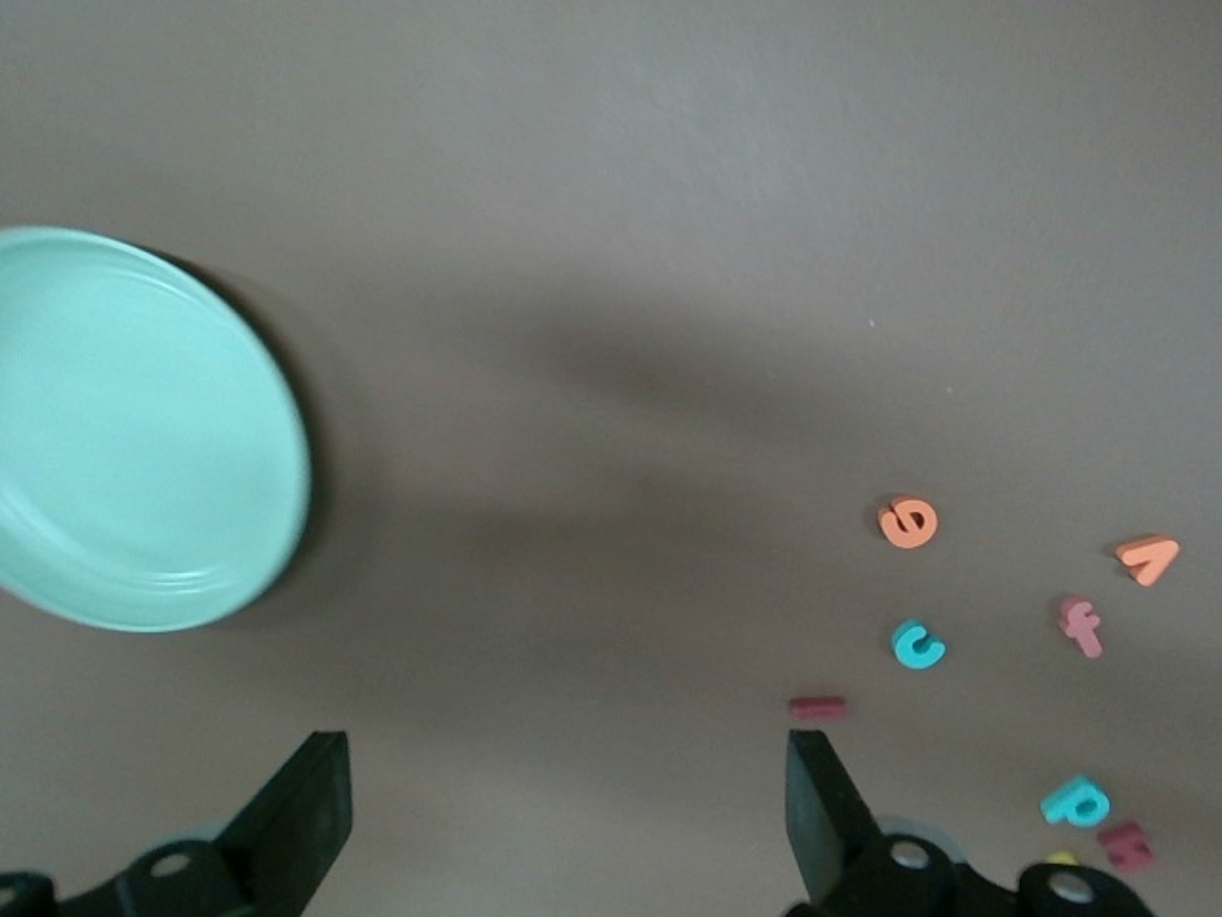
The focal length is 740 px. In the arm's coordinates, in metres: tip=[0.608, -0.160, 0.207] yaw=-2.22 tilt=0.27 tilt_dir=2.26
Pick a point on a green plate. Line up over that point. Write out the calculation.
Green plate: at (155, 453)
Spot straight below the gripper: (622, 445)
Offset right in the picture ≈ -0.234 m
Offset up in the picture ≈ -0.002 m
Picture right, in the arm's axes = (cos(yaw), sin(yaw)) = (cos(-2.22), sin(-2.22)) = (-0.605, -0.797)
Picture up, in the arm's axes = (-sin(yaw), cos(yaw)) = (0.797, -0.605)
Move = offset right × picture right + offset up × picture up = -0.234 × (-0.605, -0.797) + (-0.002) × (0.797, -0.605) = (0.140, 0.188) m
Goal = tip + move = (0.608, -0.160) + (0.140, 0.188) = (0.748, 0.028) m
Length of the move = √(0.140² + 0.188²) = 0.234 m
Lined up to begin with (within 0.02 m)? 0.234 ≥ 0.02, so no
